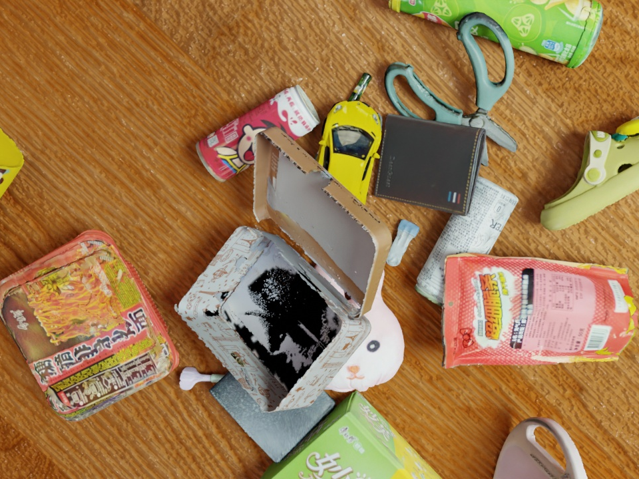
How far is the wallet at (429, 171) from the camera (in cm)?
67.6
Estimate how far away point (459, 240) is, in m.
0.659
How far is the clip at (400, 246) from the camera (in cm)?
71.2
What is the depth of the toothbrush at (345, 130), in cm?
70.4
